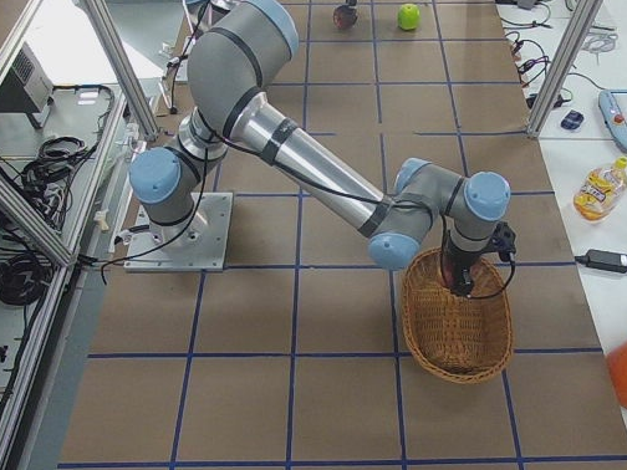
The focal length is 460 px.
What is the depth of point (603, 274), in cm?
125.1
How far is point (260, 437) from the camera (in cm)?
96.9
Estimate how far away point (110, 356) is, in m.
1.06
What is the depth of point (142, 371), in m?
1.04
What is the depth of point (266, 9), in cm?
74.3
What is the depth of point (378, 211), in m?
0.74
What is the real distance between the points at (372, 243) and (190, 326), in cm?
56.2
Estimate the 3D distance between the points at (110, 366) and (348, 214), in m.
0.69
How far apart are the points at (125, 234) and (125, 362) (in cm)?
36.3
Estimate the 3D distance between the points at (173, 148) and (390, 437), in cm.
80.4
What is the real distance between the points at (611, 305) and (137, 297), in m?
1.21
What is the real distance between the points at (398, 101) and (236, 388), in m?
1.04
